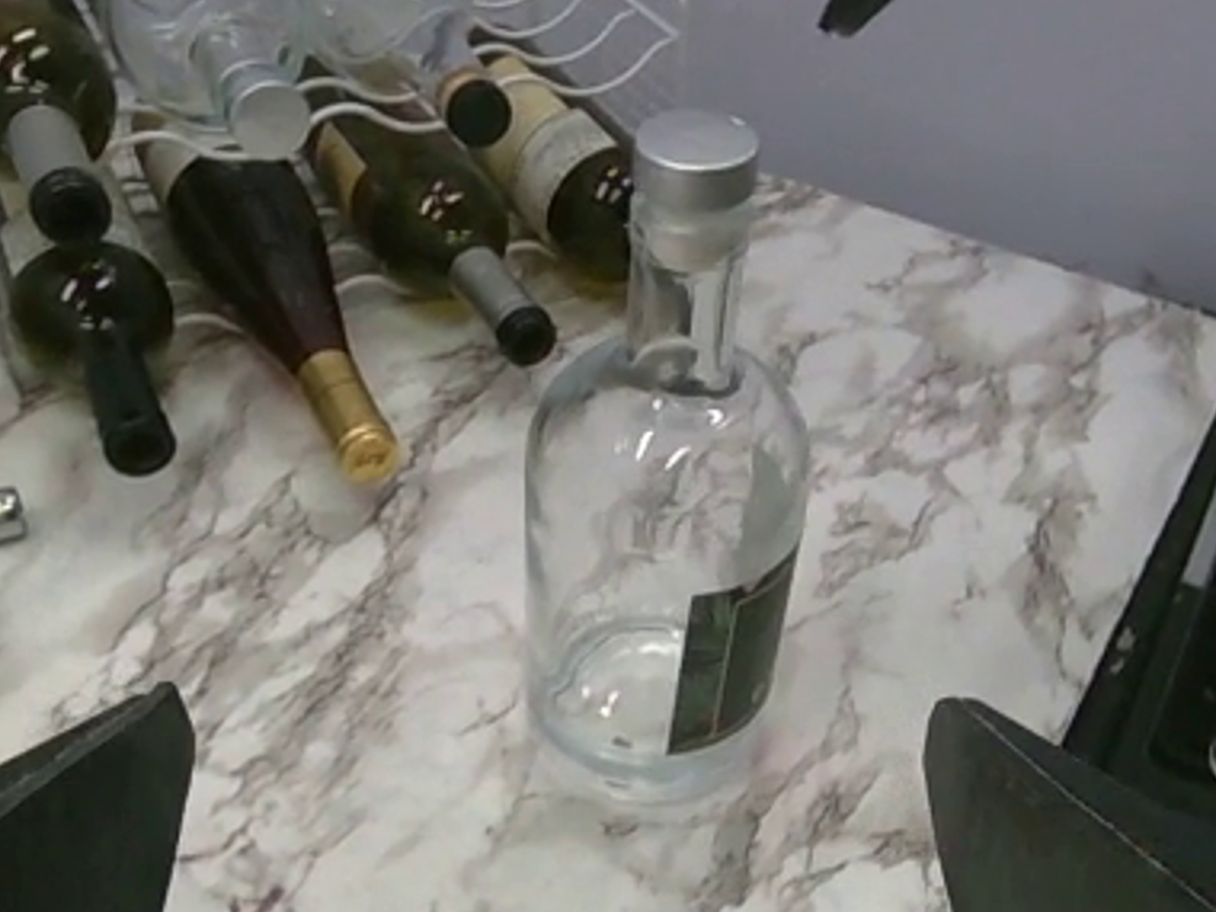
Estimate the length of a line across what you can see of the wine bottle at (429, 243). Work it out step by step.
Physical size ≈ 6.7 cm
Edge pixels: (395, 273), (493, 190)
Size in the image = √((493 - 395)² + (273 - 190)²) = 128 px
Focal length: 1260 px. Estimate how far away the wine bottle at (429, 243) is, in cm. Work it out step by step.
Distance from the camera = focal length · physical size / size in the image = 1260 · 6.7 / 128 = 66.0 cm
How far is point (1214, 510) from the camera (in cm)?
59.6
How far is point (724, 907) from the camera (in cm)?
43.4
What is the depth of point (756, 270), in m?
0.734
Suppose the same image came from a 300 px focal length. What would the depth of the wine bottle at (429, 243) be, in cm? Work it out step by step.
Distance from the camera = focal length · physical size / size in the image = 300 · 6.7 / 128 = 15.7 cm
